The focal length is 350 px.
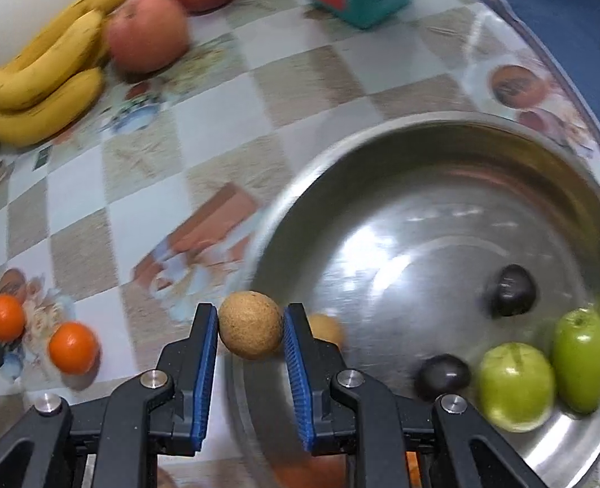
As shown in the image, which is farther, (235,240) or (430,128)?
(235,240)

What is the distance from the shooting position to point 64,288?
21.5 centimetres

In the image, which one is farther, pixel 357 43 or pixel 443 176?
pixel 357 43

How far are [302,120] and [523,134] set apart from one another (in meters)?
0.14

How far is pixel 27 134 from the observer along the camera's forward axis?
0.799 ft

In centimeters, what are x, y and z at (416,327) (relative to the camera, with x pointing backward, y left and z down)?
(-17.4, -6.3, 4.4)

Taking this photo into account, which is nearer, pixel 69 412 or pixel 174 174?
pixel 69 412

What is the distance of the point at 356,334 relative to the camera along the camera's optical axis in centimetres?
17.8

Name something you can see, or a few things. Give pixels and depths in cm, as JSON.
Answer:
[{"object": "tan round fruit", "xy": [252, 332], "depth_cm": 11.9}, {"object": "steel bowl", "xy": [360, 152], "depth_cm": 17.0}]

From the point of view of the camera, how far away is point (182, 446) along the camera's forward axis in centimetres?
6.4

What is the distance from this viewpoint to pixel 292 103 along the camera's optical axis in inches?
8.61

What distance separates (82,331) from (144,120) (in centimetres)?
16.6

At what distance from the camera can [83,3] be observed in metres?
0.21

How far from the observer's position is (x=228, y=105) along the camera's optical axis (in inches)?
8.96

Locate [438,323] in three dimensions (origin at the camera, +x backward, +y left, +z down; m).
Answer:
(-0.173, -0.075, 0.043)

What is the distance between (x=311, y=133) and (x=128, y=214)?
136 mm

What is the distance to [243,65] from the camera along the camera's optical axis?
0.24 meters

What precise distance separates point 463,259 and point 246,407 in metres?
0.14
